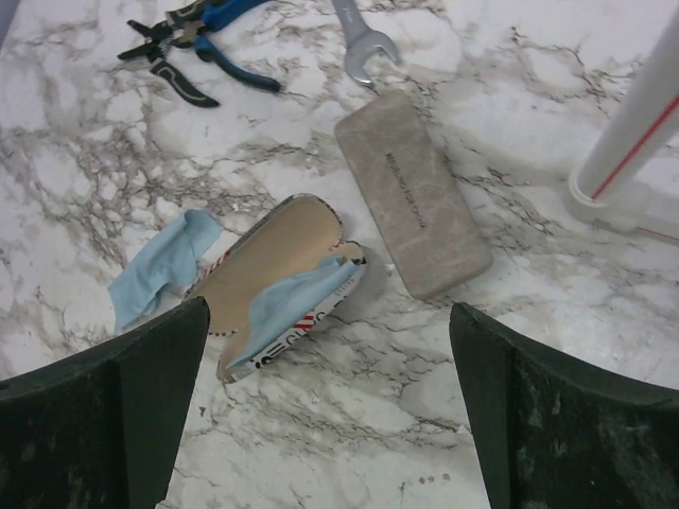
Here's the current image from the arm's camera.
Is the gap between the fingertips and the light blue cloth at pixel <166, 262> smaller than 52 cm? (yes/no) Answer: yes
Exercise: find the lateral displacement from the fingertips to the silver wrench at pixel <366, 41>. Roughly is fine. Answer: Something like 0.03 m right.
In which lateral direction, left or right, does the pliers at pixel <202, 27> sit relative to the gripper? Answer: I'm going with left.
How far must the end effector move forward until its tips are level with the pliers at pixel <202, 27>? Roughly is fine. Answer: 0.38 m.
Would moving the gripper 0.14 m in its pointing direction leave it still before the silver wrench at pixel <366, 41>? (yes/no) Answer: yes
